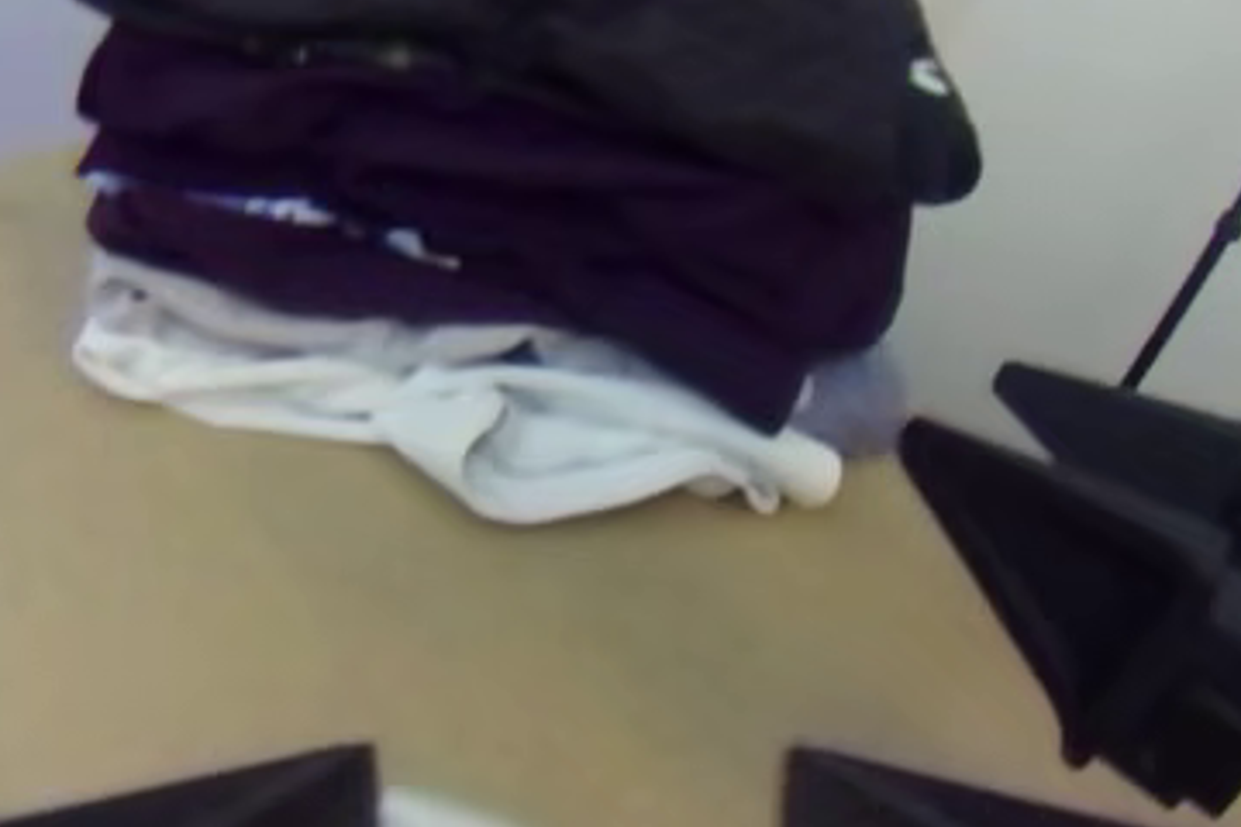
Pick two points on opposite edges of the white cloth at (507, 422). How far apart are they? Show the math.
Physical size ≈ 29.7 cm
Opposite edges: (79, 337), (836, 488)
Size in pixels = √((836 − 79)² + (488 − 337)²) = 772 px
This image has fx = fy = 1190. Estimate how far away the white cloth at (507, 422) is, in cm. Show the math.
Depth = focal length × physical size / size in pixels = 1190 × 29.7 / 772 = 45.8 cm
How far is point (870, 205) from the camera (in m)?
0.41
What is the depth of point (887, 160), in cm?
39.9
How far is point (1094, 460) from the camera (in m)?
0.31
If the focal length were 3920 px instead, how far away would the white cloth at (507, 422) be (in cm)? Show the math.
Depth = focal length × physical size / size in pixels = 3920 × 29.7 / 772 = 150.8 cm
